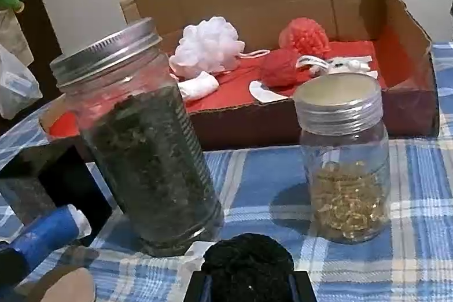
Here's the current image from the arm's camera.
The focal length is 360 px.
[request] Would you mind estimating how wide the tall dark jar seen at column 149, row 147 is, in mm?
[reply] About 54 mm
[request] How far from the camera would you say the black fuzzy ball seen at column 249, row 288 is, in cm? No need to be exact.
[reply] About 11 cm
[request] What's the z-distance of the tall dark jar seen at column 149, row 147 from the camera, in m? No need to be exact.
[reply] About 0.17 m
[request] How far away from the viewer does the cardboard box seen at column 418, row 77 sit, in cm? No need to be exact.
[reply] About 20 cm
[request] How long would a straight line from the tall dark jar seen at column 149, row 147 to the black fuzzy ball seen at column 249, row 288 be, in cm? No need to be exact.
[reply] About 9 cm
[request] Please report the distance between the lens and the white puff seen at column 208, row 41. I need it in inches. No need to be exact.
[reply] About 16 in
